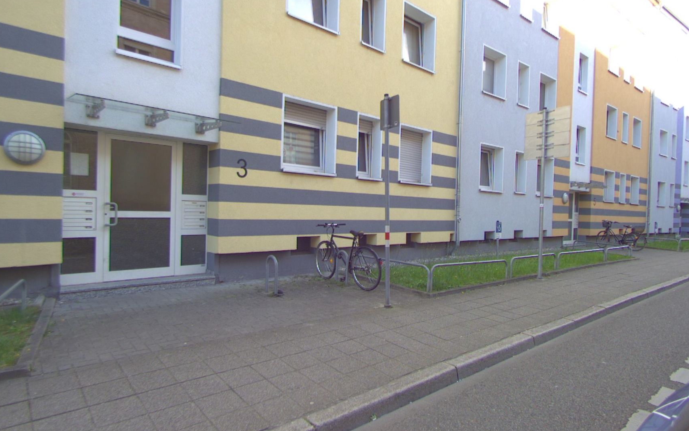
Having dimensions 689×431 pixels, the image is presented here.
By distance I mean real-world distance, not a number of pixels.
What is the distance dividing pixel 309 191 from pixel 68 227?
3.86 meters

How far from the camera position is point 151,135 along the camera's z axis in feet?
20.3

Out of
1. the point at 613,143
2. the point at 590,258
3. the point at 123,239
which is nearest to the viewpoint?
the point at 123,239

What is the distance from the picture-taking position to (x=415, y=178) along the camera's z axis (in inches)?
401

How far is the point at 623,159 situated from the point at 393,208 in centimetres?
1504

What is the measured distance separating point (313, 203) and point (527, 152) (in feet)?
16.3

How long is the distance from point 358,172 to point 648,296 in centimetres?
608

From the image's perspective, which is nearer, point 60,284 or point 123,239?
point 60,284

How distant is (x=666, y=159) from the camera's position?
72.4 ft

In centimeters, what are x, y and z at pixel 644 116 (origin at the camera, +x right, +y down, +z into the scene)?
(1508, -478, 2005)

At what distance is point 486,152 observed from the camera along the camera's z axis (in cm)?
1293

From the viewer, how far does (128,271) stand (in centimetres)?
607

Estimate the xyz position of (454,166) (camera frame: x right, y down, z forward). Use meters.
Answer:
(3.00, -1.28, 10.85)

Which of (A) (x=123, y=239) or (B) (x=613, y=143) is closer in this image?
(A) (x=123, y=239)

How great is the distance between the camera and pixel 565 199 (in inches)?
588

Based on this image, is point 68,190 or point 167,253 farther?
point 167,253

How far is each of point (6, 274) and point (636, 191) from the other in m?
24.6

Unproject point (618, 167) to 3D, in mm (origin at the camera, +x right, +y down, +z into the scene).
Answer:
(12442, -2103, 18132)

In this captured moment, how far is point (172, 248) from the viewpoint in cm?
650

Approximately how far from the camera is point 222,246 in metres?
6.56

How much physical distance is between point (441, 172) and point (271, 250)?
525cm

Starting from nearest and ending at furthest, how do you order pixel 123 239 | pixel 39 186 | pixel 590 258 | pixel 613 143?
pixel 39 186, pixel 123 239, pixel 590 258, pixel 613 143

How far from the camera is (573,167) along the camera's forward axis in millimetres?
15357
